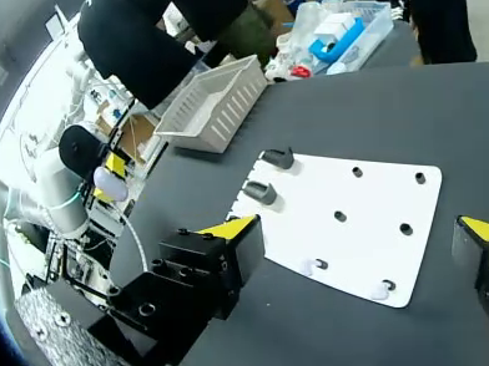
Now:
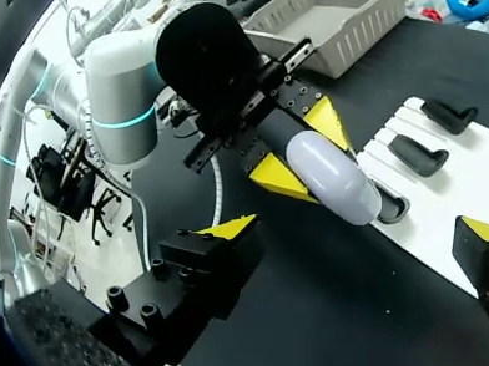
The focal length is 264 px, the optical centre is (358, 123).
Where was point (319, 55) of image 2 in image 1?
[202, 140]
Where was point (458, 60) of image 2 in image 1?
[297, 108]
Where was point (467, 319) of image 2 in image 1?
[314, 298]
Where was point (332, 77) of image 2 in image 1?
[219, 153]
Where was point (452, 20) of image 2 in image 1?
[320, 67]
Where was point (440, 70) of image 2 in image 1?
[284, 121]
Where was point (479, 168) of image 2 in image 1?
[302, 187]
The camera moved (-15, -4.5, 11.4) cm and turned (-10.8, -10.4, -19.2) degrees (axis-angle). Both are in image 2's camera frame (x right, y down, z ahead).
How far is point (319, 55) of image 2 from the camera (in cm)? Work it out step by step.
Match in image 1: (202, 140)
Lens distortion: too large to triangulate
Depth by eye ≈ 39.1 cm
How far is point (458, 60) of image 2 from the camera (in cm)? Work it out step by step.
Match in image 1: (297, 108)
Lens distortion: too large to triangulate
Depth by eye ≈ 37.2 cm
